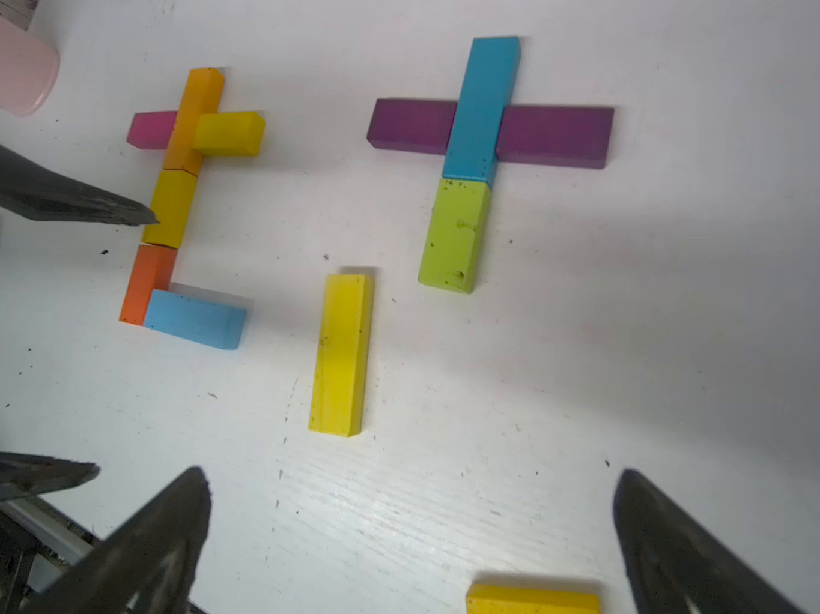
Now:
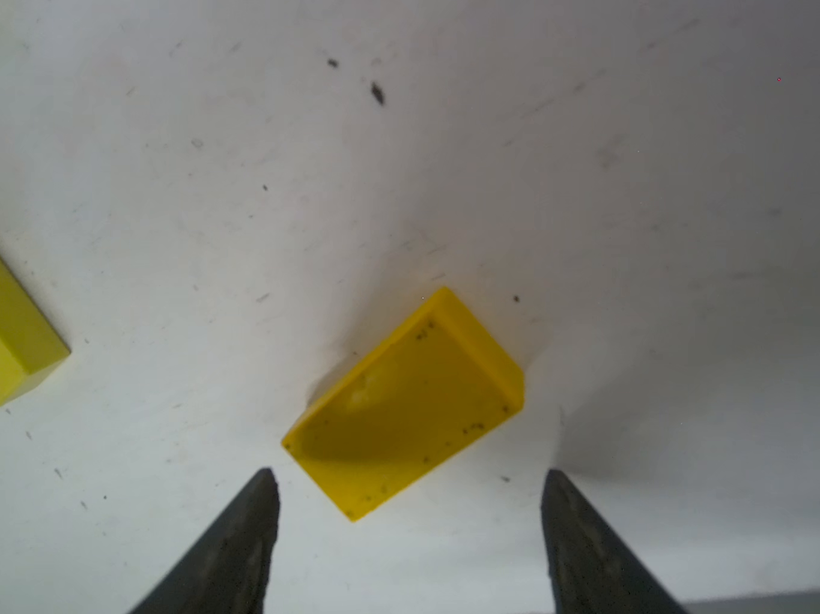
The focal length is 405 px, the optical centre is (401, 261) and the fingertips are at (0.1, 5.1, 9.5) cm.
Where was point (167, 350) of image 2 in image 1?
[418, 484]
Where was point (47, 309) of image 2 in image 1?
[366, 405]
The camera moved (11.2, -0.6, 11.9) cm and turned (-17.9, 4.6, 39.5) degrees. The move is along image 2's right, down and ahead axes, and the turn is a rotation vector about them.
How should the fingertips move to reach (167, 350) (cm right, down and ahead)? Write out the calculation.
In image 1: (418, 484)
Lens distortion: small
Without the rotation = (418, 484) rotated by (17.9, -4.6, -39.5) degrees = (471, 303)
Disparity in x = 471 - 167 = 304 px
Pixels from centre = 471 - 401 = 70 px
Depth = (focal length · move right - pixels from centre · move ahead) / disparity = (405 · 11.2 - 70 · 11.9) / 304 = (4536 - 833) / 304 = 3703 / 304 = 12.2 cm
Right of the camera ≈ -7.1 cm
Down from the camera ≈ 2.5 cm
From the fingertips = (right, down, depth) - fingertips = (-7.1, 2.5, 12.2) - (0.1, 5.1, 9.5) = (-7.2, -2.6, 2.7) cm
Between the fingers? no
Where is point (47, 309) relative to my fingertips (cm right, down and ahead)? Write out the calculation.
In image 1: (366, 405)
Lens distortion: small
Without the rotation = (366, 405) rotated by (17.9, -4.6, -39.5) degrees = (392, 283)
Disparity in x = 392 - 47 = 345 px
Pixels from centre = 392 - 401 = -9 px
Depth = (focal length · move right - pixels from centre · move ahead) / disparity = (405 · 11.2 - (-9) · 11.9) / 345 = (4536 - (-107.1)) / 345 = 4643.1 / 345 = 13.5 cm
Right of the camera = (x - centre x) · depth / focal length = (47 - 401) · 13.5 / 405 = -11.8 cm
Down from the camera = (y - centre y) · depth / focal length = (309 - 261) · 13.5 / 405 = 1.6 cm
From the fingertips = (right, down, depth) - fingertips = (-11.8, 1.6, 13.5) - (0.1, 5.1, 9.5) = (-11.9, -3.5, 4.0) cm
Between the fingers? no
